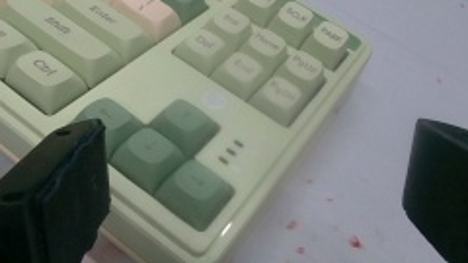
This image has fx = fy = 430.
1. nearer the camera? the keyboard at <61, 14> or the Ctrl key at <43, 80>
The Ctrl key.
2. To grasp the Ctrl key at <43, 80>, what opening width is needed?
2.2 centimeters.
